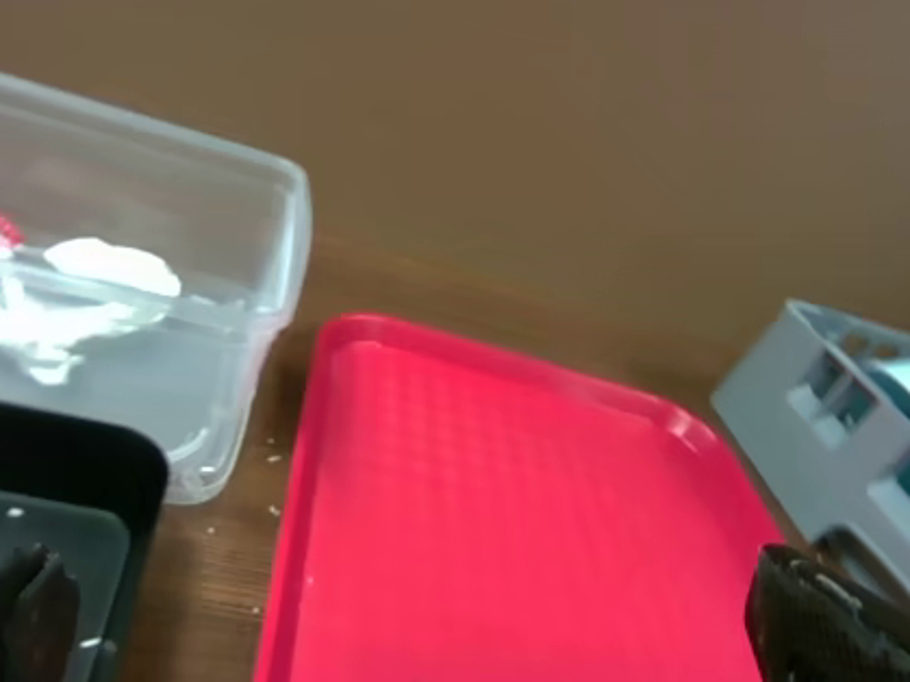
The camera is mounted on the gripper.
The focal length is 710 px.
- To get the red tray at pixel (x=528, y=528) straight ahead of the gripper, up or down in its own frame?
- down
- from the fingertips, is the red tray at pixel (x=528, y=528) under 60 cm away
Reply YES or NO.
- YES
